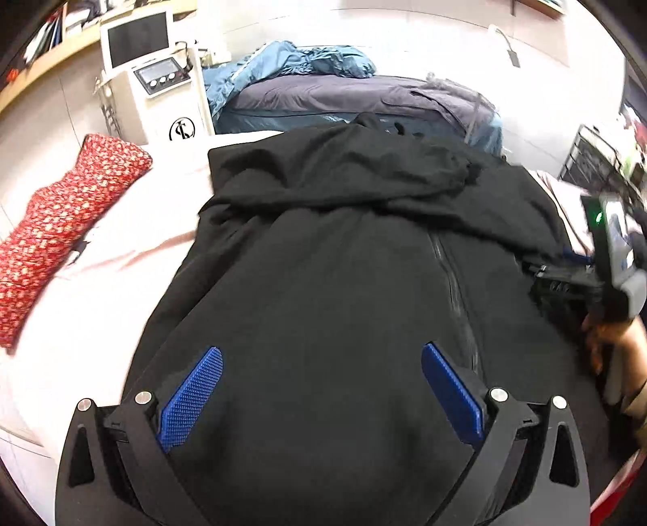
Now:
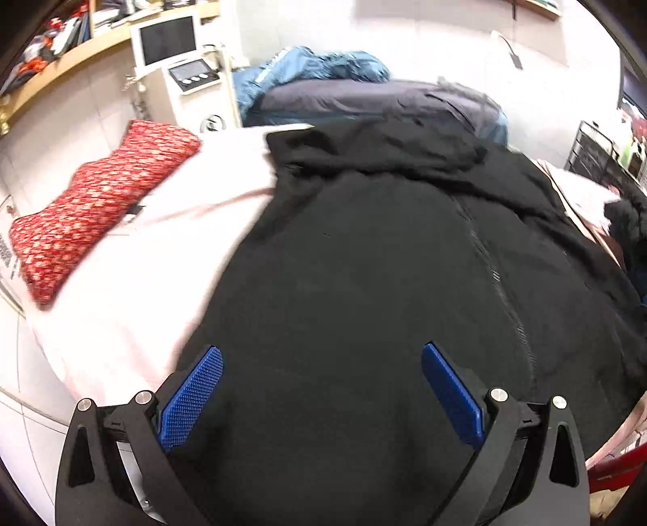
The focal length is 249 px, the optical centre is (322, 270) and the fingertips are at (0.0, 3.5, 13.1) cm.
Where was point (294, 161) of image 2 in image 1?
[219, 198]
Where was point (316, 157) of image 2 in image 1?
[250, 191]
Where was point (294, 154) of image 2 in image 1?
[229, 183]
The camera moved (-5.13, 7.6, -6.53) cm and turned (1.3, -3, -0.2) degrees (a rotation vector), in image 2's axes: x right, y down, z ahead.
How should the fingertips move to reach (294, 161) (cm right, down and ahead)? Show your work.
Match in image 1: (219, 198)
Lens distortion: too large to triangulate
Depth by eye ≈ 30.3 cm
Right of the camera ≈ -3.7 cm
Down from the camera ≈ -14.3 cm
Offset = (right, down, depth) - fingertips = (-3.7, -14.3, 30.3) - (0.0, 3.5, 13.1) = (-3.7, -17.8, 17.2) cm
Between the fingers? no
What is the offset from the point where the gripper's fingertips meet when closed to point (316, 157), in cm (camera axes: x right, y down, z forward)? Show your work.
Match in image 1: (250, 191)
Lens distortion: small
Corrected for the turn = (250, 191) rotated by (-1.3, 3, 0.2) degrees = (265, 198)
Disparity in x = 265 - 316 = -51 px
Pixels from centre = 265 - 322 = -57 px
Depth = (focal length * move right - pixels from centre * move ahead) / disparity = (249 * (-5.13) - (-57) * (-6.53)) / (-51) = (-1277.37 - 372.21) / (-51) = -1649.58 / (-51) = 32.3 cm
Right of the camera ≈ -0.9 cm
Down from the camera ≈ -15.9 cm
Offset = (right, down, depth) - fingertips = (-0.9, -15.9, 32.3) - (0.0, 3.5, 13.1) = (-0.9, -19.4, 19.2) cm
Between the fingers? no
